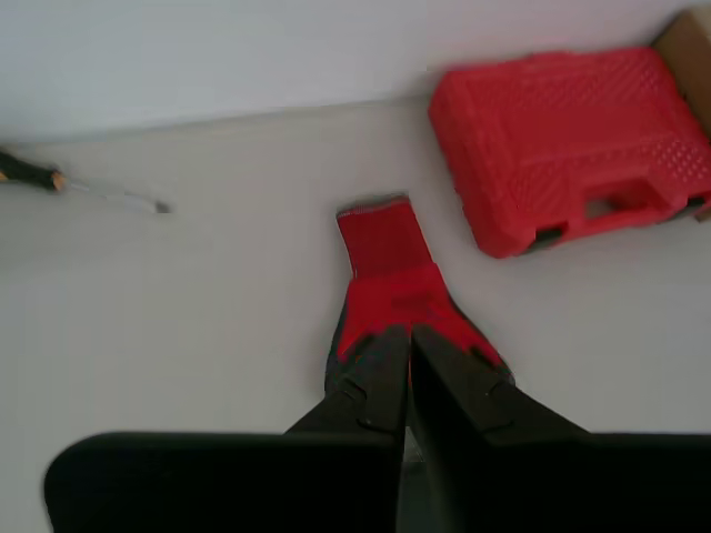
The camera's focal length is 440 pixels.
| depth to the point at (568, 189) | 0.413 m |
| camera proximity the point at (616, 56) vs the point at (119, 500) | The point at (119, 500) |
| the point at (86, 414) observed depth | 0.332 m |
